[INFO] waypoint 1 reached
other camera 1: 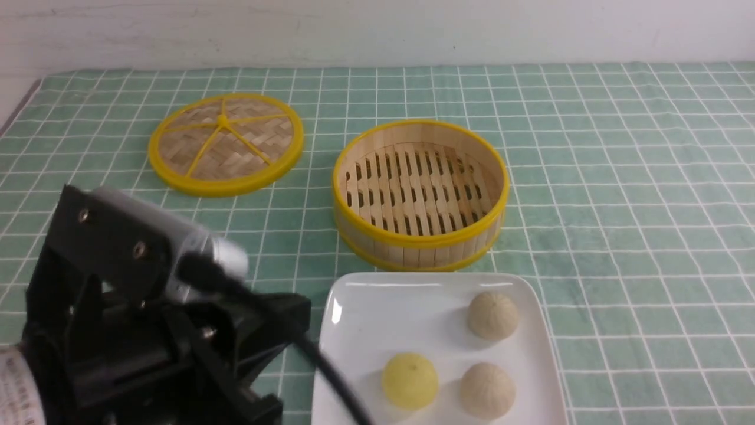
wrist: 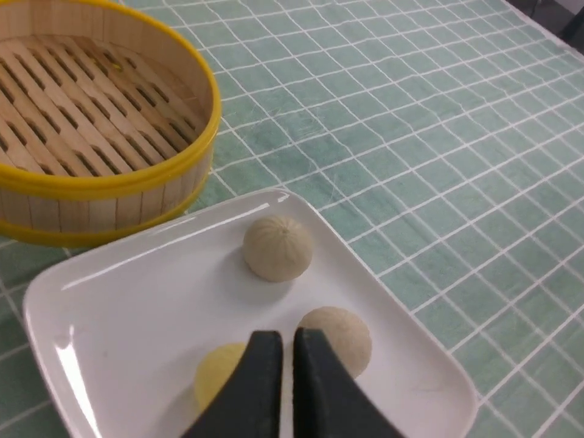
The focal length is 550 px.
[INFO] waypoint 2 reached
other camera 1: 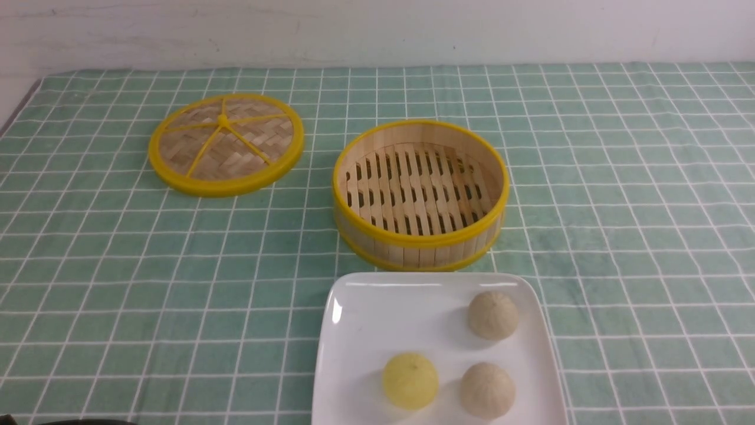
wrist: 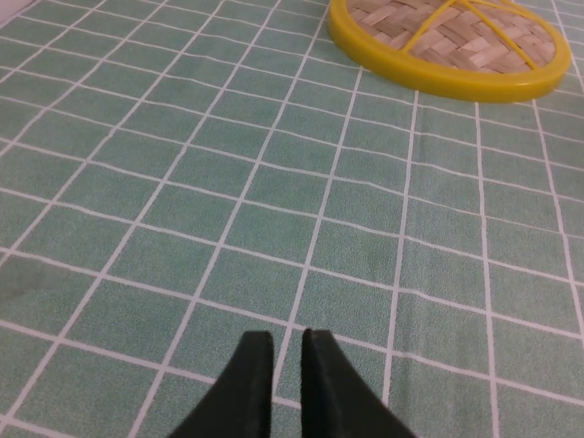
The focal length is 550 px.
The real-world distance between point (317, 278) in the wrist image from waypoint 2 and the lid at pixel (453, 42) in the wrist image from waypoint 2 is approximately 284 mm.
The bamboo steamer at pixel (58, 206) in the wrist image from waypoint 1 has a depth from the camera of 353 mm.
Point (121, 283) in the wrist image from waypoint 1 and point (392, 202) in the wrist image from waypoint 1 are 264 mm apart.
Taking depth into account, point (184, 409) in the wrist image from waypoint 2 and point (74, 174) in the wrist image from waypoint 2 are 159 mm apart.
